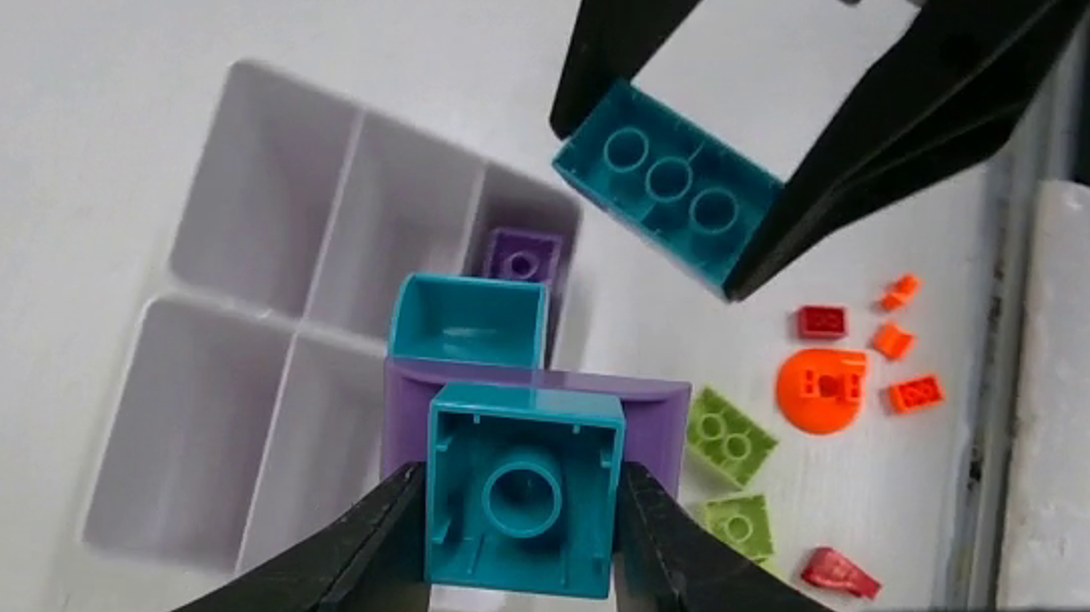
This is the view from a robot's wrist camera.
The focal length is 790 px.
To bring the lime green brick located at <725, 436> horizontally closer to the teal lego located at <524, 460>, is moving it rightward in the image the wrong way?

yes

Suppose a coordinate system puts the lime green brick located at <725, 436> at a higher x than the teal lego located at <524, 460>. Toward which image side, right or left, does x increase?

right

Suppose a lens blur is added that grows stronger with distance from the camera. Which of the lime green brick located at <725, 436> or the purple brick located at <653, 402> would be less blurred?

the purple brick

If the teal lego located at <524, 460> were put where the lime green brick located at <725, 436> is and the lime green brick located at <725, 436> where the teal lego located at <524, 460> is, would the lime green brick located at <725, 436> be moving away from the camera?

no

